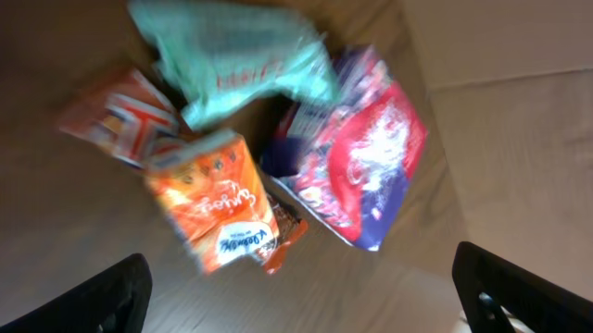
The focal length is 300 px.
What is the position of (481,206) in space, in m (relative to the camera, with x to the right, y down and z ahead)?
(0.274, 0.061, 0.435)

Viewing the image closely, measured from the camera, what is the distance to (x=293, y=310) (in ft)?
0.891

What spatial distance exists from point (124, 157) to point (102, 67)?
0.054 m

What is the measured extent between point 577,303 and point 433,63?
1.134 feet

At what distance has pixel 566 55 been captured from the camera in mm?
270

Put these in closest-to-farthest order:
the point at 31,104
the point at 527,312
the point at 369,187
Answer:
1. the point at 527,312
2. the point at 31,104
3. the point at 369,187

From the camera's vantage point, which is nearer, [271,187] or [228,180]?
[228,180]

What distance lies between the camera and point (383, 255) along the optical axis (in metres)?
0.358

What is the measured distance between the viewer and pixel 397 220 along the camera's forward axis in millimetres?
372

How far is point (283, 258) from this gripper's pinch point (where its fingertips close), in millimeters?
158

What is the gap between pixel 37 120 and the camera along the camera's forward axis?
15.2 centimetres

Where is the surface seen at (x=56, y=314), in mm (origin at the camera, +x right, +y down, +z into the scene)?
(-49, 31, 62)

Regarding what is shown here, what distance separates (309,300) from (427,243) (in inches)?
9.00

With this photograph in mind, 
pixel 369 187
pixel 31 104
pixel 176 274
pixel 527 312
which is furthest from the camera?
pixel 369 187

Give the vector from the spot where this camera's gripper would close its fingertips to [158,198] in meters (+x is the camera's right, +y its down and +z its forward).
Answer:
(-0.069, -0.018, 0.059)

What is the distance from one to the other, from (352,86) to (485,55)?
0.651 feet

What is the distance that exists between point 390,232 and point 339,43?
0.741 ft

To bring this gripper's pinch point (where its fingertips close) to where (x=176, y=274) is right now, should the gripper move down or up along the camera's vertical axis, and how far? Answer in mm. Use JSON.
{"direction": "down", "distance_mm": 39}

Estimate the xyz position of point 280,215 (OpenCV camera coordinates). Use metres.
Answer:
(-0.010, 0.039, 0.234)

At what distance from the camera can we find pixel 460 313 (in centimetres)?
53.0

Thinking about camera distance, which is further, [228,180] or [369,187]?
[369,187]

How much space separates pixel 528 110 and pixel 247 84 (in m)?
0.312

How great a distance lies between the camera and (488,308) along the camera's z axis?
0.267 ft

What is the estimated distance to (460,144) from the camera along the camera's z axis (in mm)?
397

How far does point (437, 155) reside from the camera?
1.408 ft

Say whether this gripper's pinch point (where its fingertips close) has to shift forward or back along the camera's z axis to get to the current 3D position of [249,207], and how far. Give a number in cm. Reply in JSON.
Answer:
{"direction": "forward", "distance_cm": 7.9}

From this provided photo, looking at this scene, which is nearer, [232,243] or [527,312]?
[527,312]
